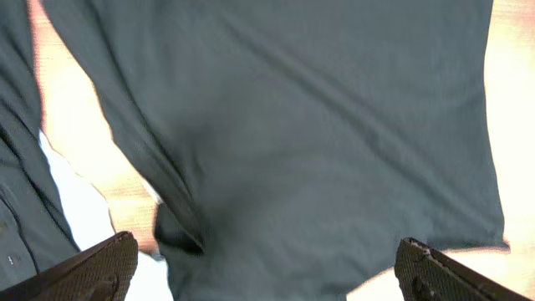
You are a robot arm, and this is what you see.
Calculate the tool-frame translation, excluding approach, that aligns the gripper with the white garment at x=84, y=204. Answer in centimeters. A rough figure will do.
22 centimeters to the left, then 12 centimeters down
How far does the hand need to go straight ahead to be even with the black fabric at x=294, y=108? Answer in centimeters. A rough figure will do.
~27 centimeters
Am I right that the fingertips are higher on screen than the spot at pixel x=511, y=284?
yes
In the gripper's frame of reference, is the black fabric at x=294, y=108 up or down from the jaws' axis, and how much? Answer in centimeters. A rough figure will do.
3 centimeters down
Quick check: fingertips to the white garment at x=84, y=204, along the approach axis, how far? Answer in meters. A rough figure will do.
~0.19 meters
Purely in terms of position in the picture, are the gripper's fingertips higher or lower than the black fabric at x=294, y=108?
lower
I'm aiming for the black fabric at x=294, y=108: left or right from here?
right
